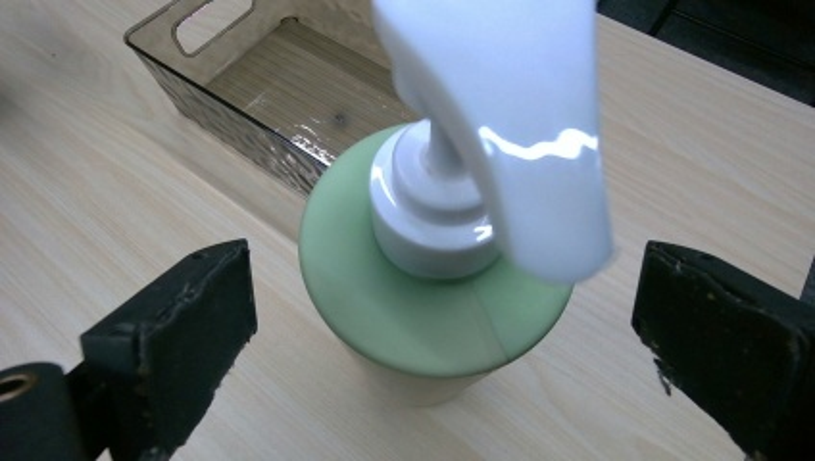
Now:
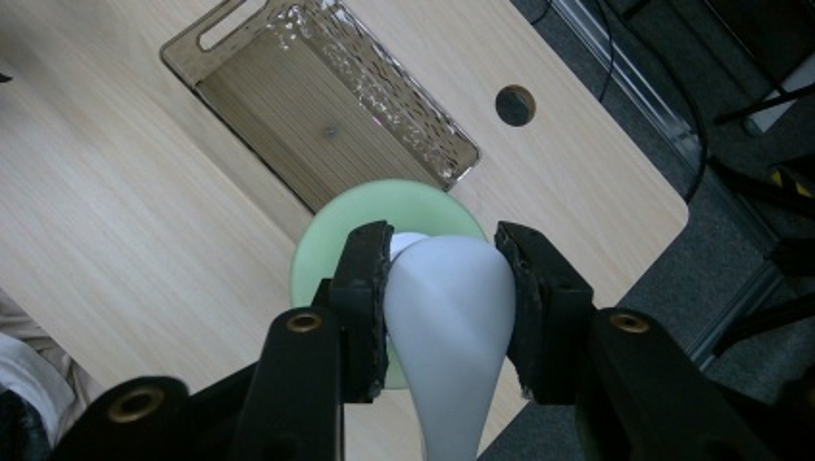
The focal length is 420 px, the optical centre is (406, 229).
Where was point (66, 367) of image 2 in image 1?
out of view
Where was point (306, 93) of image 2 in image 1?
[308, 90]
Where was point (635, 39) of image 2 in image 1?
hidden
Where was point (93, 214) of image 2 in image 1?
[49, 262]
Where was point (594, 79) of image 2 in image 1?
hidden
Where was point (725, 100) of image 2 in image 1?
hidden
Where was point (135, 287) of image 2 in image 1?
hidden
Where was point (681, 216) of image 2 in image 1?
out of view
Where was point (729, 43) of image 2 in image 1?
[747, 66]
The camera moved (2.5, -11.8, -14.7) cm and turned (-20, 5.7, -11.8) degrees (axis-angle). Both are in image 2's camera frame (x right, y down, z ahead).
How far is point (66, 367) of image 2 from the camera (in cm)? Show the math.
Match in image 1: out of view, so can't triangulate
Depth ≈ 42.8 cm
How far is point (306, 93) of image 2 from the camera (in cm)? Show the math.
Match in image 1: (308, 90)
Lens distortion: small
Corrected for the turn = (308, 90) rotated by (20, -5.7, 11.8) degrees = (292, -138)
Parallax in y = -138 - 93 = -231 px
Pixels from centre = -138 - 229 = -367 px
Depth = (focal length × move down - pixels from centre × move ahead) / parallax = (420 × (-11.8) - (-367) × (-14.7)) / (-231) = (-4956 - 5394.9) / (-231) = -10350.9 / (-231) = 44.8 cm
